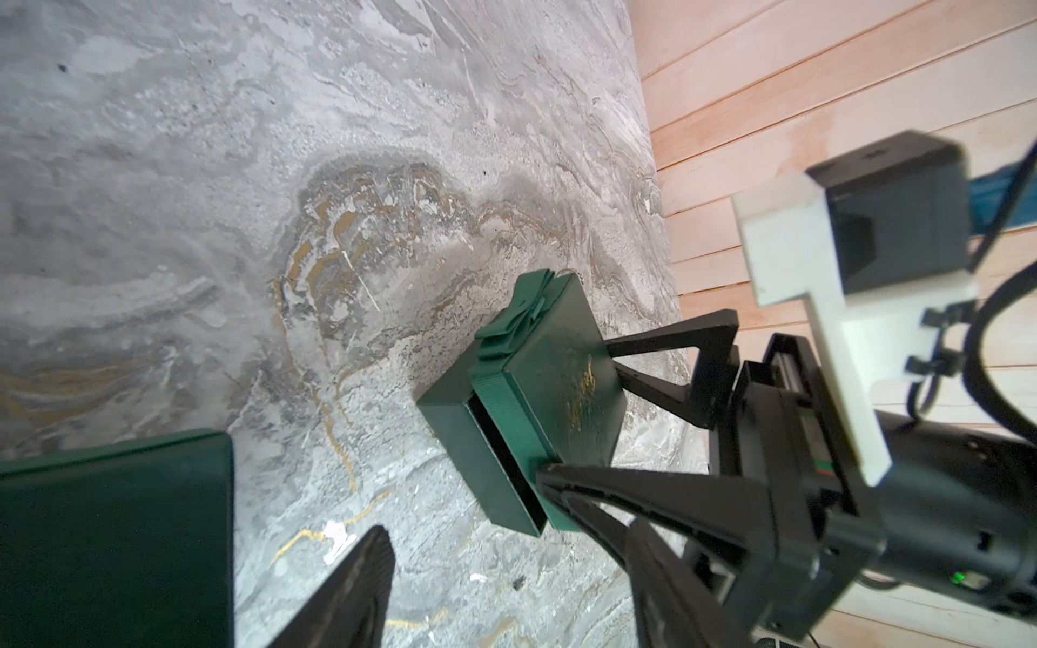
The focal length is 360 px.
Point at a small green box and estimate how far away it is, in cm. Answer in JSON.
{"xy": [527, 403], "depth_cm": 13.3}
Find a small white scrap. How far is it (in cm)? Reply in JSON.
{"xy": [336, 534], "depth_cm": 13.5}
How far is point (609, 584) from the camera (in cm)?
28.5
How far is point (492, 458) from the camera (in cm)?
15.7
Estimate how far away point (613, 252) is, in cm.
35.9
